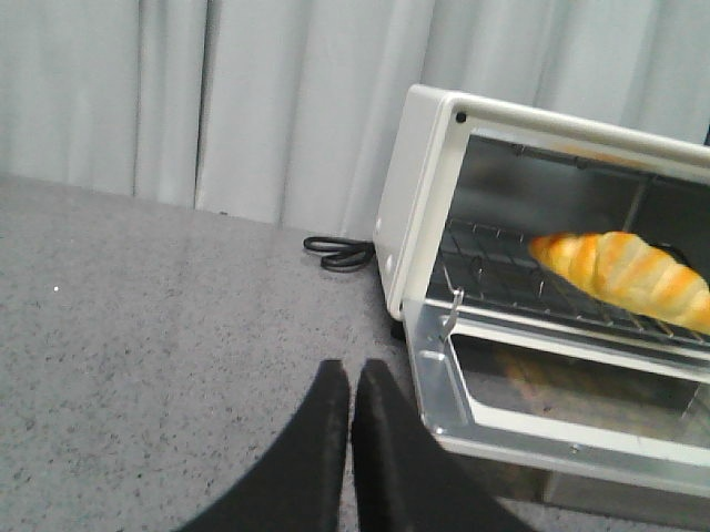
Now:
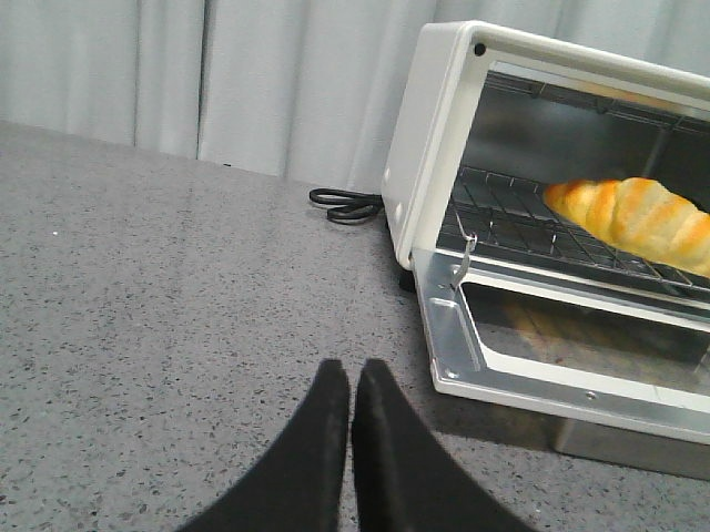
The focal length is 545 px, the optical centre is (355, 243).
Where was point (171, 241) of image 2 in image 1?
[168, 293]
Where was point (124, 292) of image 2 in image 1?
[123, 347]
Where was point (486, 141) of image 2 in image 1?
[472, 193]
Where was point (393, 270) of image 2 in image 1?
[385, 318]
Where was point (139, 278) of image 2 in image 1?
[137, 333]
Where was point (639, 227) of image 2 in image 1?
[620, 280]
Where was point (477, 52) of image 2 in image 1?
[459, 120]
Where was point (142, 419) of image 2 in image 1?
[140, 477]
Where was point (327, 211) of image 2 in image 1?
[321, 258]
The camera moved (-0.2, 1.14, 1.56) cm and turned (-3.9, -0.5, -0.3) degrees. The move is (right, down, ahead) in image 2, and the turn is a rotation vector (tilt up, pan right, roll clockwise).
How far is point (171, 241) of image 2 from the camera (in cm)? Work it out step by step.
Same point in image 1: (168, 293)
Lens distortion: small
With the camera's turn undone = (168, 293) rotated by (3.9, 0.5, 0.3) degrees = (174, 255)
Disparity in y = 255 − 241 = 14 px
Pixels from centre = 255 − 243 = 12 px
Depth = (focal length × move down − pixels from centre × move ahead) / disparity = (545 × 1.14 − 12 × 1.56) / 14 = (621.3 − 18.72) / 14 = 602.58 / 14 = 43.0 cm
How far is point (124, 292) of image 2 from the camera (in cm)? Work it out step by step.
Same point in image 1: (123, 347)
Lens distortion: small
With the camera's turn undone = (123, 347) rotated by (3.9, 0.5, 0.3) degrees = (131, 307)
Disparity in y = 307 − 292 = 15 px
Pixels from centre = 307 − 243 = 64 px
Depth = (focal length × move down − pixels from centre × move ahead) / disparity = (545 × 1.14 − 64 × 1.56) / 15 = (621.3 − 99.84) / 15 = 521.46 / 15 = 34.8 cm
